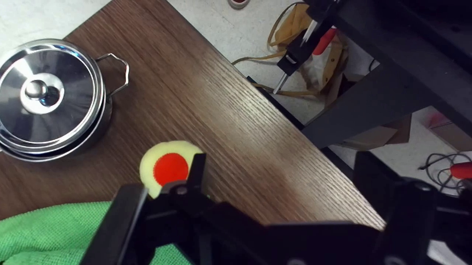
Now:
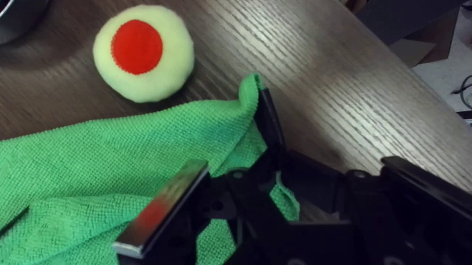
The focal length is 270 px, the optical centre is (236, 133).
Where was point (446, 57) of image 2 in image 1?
[407, 141]
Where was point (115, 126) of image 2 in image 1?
hidden
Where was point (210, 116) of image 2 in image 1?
hidden
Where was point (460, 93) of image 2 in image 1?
[425, 169]
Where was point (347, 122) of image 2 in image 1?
hidden
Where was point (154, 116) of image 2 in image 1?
hidden
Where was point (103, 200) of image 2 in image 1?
out of view
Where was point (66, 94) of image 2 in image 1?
[108, 194]
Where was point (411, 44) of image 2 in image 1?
[378, 128]
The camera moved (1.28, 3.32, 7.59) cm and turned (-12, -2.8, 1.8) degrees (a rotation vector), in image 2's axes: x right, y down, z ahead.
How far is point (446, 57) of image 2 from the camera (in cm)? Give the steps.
In image 1: (407, 141)
Lens distortion: small
Without the rotation = (407, 141) rotated by (12, 2.8, -1.8) degrees = (429, 77)
Disparity in y = 77 - 57 = 20 px
Pixels from centre = 77 - 133 = -56 px
Depth = (focal length * move down - pixels from centre * move ahead) / disparity = (270 * 3.32 - (-56) * 7.59) / 20 = (896.4 - (-425.04)) / 20 = 1321.44 / 20 = 66.1 cm
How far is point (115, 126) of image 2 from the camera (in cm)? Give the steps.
In image 1: hidden, so can't triangulate
Estimated depth: about 16.9 cm
